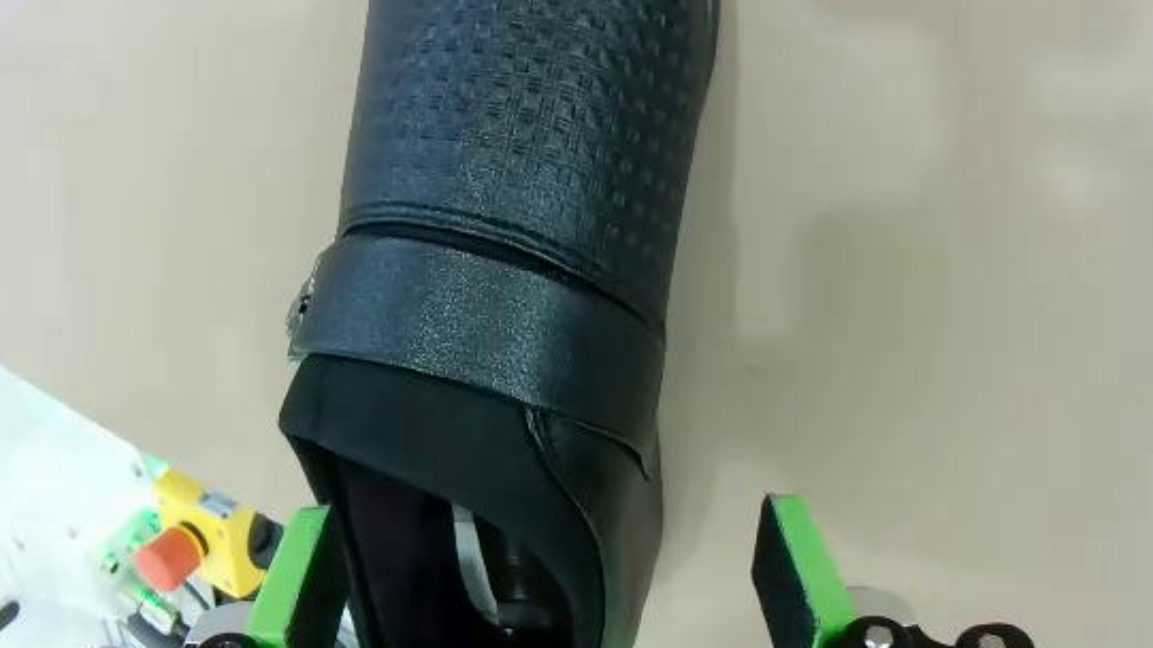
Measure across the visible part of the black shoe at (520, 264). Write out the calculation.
Physical size ≈ 6.5 cm
Edges: (331, 244), (670, 281)
Size in pixels = √((670 - 331)² + (281 - 244)²) = 341 px
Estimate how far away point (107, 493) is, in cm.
52.0
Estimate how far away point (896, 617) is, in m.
0.099
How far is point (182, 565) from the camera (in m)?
0.458
